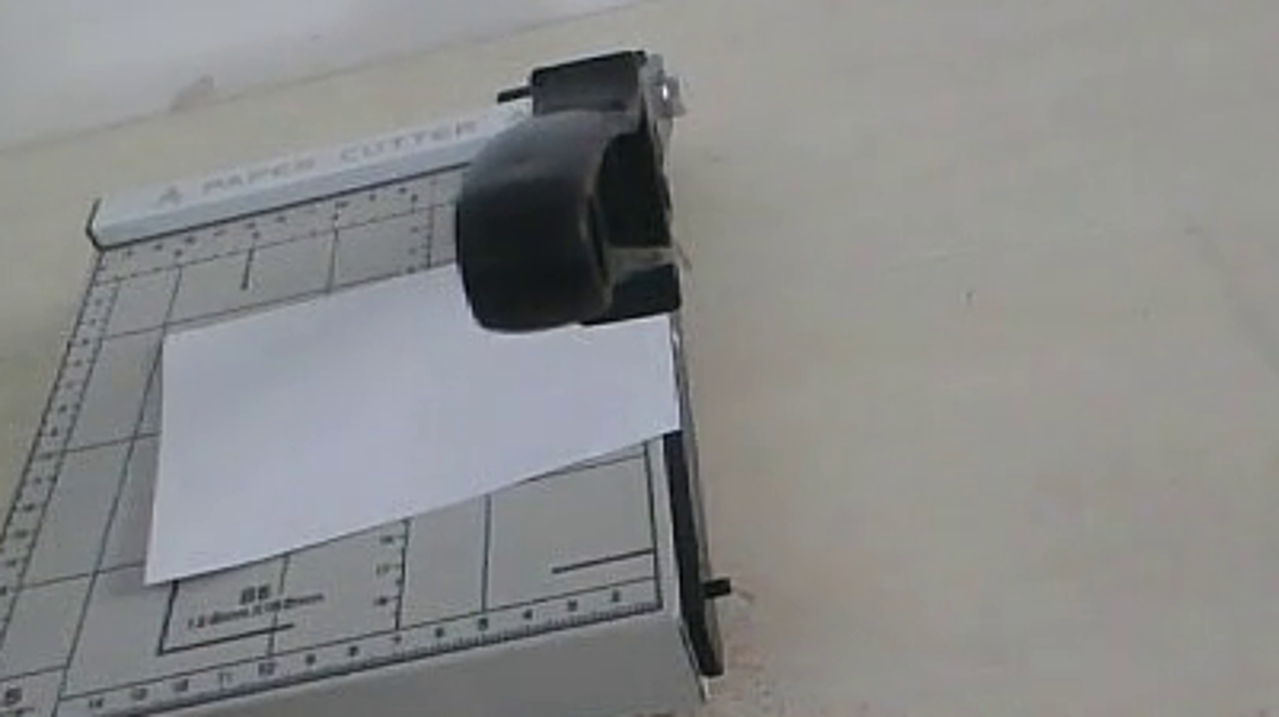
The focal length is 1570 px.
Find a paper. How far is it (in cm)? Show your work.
Location: (342, 412)
Endpoints: (161, 460), (668, 331)
Apparent span = √((668 − 161)² + (460 − 331)²) = 523 px
Physical span ≈ 13.7 cm
Distance from the camera = focal length × physical span / apparent span = 1570 × 13.7 / 523 = 41.1 cm
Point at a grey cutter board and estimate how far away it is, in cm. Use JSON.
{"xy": [499, 619], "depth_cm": 34.2}
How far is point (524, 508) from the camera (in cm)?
36.6
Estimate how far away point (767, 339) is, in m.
0.450
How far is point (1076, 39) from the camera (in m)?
0.523
